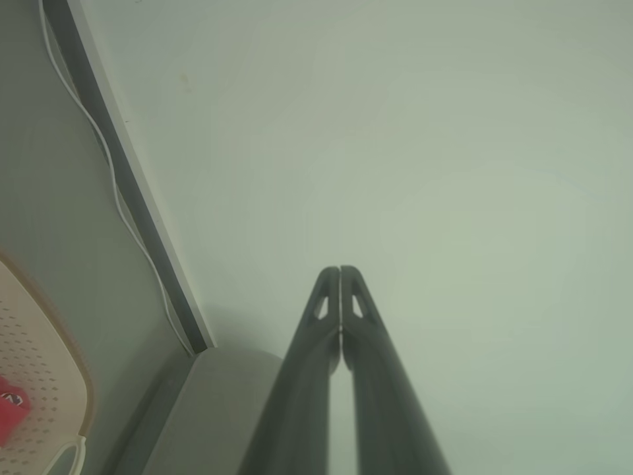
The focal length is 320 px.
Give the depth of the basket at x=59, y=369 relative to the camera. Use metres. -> 0.415 m
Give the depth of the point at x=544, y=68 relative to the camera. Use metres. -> 0.513 m
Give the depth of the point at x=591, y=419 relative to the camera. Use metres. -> 0.900 m
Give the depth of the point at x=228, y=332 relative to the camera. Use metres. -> 0.926 m
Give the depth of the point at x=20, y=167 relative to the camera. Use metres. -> 0.517 m
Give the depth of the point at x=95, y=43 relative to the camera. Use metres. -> 0.594 m
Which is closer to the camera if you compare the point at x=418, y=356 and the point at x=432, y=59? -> the point at x=432, y=59
